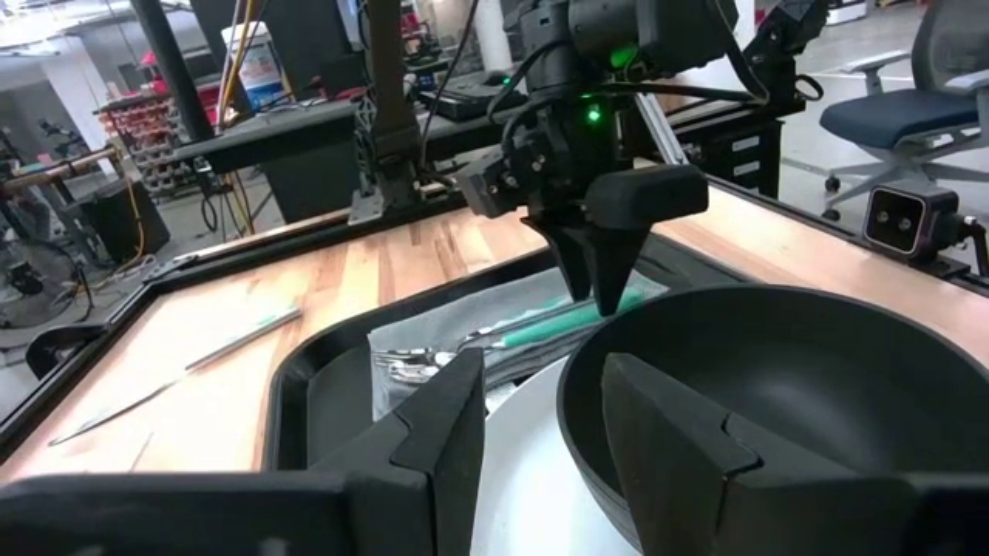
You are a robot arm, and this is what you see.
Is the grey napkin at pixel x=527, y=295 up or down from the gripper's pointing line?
down

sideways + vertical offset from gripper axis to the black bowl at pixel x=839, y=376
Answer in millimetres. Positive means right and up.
146, -63

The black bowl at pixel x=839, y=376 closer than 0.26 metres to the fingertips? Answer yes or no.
yes

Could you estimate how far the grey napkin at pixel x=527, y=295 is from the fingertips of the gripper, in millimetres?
318

